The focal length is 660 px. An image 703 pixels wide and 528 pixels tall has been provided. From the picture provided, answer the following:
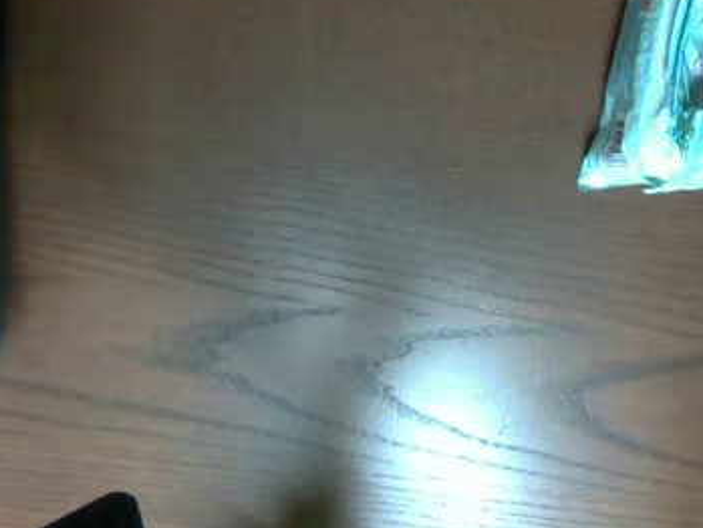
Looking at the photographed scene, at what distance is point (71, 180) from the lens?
0.345 m

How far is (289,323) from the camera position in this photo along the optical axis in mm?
351

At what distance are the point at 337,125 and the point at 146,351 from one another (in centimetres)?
15.9

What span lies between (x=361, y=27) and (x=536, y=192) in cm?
11.1

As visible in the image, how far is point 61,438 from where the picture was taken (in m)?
0.389

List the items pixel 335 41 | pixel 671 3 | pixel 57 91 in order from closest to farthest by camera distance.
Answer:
pixel 671 3, pixel 335 41, pixel 57 91

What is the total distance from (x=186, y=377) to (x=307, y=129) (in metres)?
0.150

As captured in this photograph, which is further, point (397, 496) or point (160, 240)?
point (397, 496)

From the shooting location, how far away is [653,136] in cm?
25.1

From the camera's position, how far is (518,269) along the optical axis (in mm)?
325

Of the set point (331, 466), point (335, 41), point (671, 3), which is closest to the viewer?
point (671, 3)

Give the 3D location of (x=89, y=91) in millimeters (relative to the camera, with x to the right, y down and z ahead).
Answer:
(-120, -80, 331)

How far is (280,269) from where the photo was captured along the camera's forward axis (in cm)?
34.2

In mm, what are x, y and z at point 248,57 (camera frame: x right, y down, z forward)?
(-45, -94, 315)

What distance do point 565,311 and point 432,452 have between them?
11.0 centimetres

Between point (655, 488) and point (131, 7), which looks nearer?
point (131, 7)

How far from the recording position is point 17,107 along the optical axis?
1.111 ft

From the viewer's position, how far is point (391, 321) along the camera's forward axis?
1.123 feet

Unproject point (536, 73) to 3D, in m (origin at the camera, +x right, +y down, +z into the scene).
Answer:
(0.086, -0.088, 0.298)

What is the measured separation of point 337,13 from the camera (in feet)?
0.998

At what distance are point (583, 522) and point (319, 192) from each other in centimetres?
24.2

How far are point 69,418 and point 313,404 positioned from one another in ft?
0.449
